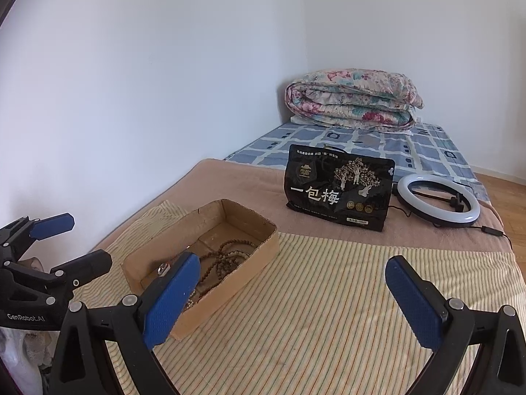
Of the two, the black snack bag and the striped cloth, the one nearest the camera is the striped cloth.
The true width of the black snack bag is 15.0 centimeters.
The range from the camera to the cardboard box is 47.9 centimeters.
In the real scene, the striped cloth at (x=316, y=332) and the black snack bag at (x=328, y=184) are separated by 29.9 centimeters, point to point.
